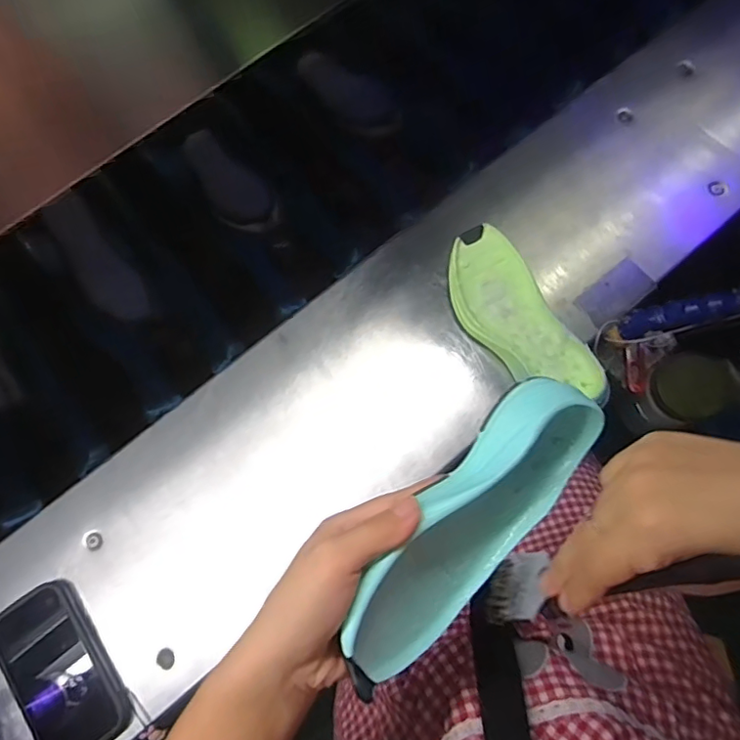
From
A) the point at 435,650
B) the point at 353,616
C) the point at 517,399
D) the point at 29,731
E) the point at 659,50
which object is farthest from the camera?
the point at 659,50

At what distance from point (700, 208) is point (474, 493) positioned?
1.761 ft

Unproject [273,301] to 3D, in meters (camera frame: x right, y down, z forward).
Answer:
(-0.121, -0.086, 0.687)

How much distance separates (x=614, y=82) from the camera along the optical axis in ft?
2.317

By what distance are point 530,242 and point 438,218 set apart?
0.110 m

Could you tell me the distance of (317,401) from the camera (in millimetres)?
587

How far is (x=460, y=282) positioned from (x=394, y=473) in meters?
0.215

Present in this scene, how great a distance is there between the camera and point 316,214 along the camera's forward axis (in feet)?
2.550

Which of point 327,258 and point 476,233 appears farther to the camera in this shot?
point 327,258

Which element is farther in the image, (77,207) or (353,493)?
(77,207)

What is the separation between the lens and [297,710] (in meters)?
0.272

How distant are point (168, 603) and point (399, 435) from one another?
28.1 cm

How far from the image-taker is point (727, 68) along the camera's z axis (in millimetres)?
823

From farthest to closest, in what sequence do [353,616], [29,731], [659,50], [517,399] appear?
[659,50] → [29,731] → [517,399] → [353,616]

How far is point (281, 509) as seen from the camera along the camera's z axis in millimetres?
566

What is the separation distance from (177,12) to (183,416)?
412mm

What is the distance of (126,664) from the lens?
1.730 feet

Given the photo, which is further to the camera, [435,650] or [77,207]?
[77,207]

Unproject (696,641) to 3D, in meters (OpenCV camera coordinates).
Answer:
(0.293, 0.243, 0.478)

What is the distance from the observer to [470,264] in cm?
58.7

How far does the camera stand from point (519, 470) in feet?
1.149

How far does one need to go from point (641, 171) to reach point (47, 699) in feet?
2.788

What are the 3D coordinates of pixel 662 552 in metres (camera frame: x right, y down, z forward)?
(0.120, 0.075, 0.219)
